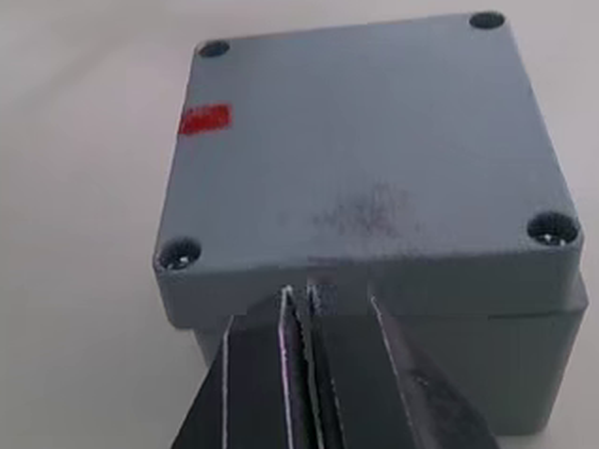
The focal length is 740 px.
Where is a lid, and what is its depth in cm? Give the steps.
Pixel: (368, 153)
Edge pixels: (172, 177), (555, 160)
Size in the image = √((555 - 172)² + (177 - 160)²) = 383 px
Physical size ≈ 6.5 cm
Distance = focal length × physical size / size in the image = 740 × 6.5 / 383 = 12.6 cm
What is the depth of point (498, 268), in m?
0.111
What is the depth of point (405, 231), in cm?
11.5
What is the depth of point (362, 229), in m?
0.117
